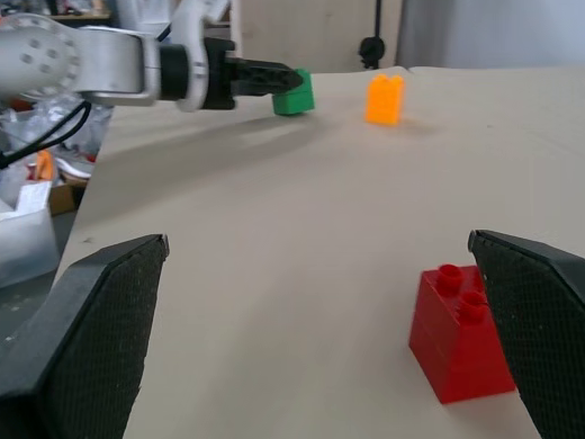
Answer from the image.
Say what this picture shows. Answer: A red toy block sits on a pale table near two black gripper fingers, while farther back a robot arm holds a green block near an upright orange one.
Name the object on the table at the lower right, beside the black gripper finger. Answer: A red toy building block
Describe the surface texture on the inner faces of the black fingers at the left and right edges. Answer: The inner faces have a fine, ridged, grid-like texture.
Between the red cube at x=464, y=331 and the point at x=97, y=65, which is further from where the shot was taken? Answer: the point at x=97, y=65
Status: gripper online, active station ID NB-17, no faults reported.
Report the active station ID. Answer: NB-17
